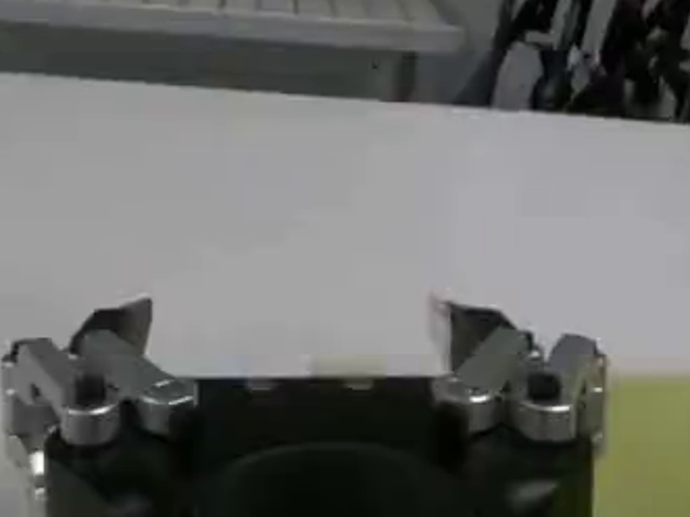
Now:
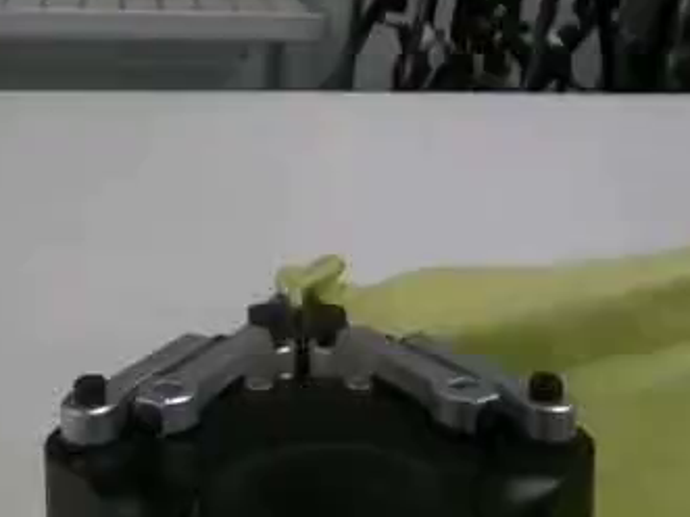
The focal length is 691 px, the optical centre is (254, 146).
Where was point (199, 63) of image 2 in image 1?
[328, 71]
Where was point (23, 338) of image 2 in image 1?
[161, 326]
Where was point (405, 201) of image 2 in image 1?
[555, 229]
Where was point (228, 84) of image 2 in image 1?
[355, 94]
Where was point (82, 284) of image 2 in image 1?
[218, 279]
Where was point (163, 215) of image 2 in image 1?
[300, 219]
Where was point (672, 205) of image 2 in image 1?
out of view
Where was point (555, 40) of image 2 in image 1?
out of view
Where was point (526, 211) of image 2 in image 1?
out of view
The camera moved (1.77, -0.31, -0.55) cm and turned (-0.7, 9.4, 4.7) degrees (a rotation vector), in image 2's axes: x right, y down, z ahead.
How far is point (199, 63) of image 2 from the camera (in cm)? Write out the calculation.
Same point in image 1: (328, 71)
Lens distortion: small
Corrected for the turn = (328, 71) rotated by (0.7, -9.4, -4.7) degrees = (208, 62)
Shift in x = 208 - 199 = 9 px, too small to triangulate
Estimated depth ≈ 139.8 cm
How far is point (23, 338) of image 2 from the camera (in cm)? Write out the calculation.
Same point in image 1: (161, 326)
Lens distortion: small
Corrected for the turn = (161, 326) rotated by (0.7, -9.4, -4.7) degrees = (58, 335)
Shift in x = 58 - 23 = 35 px
Pixels from centre = 58 - 254 = -196 px
Depth = (focal length × move right - pixels from centre × move ahead) / shift = (691 × 1.77 - (-196) × (-0.55)) / 35 = (1223.07 - 107.8) / 35 = 1115.27 / 35 = 31.9 cm
